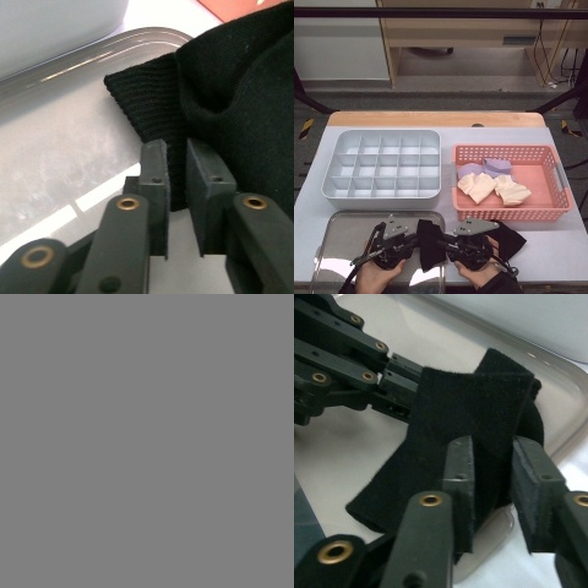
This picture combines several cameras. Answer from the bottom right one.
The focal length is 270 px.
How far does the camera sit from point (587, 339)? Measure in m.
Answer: 0.148 meters
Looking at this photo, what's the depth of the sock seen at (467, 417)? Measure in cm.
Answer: 9.6 centimeters
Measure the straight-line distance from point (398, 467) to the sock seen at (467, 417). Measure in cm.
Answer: 4.5 centimeters
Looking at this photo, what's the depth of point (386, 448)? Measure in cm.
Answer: 17.3 centimeters
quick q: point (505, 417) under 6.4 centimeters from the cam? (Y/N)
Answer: N
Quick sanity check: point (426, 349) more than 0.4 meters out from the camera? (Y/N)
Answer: N
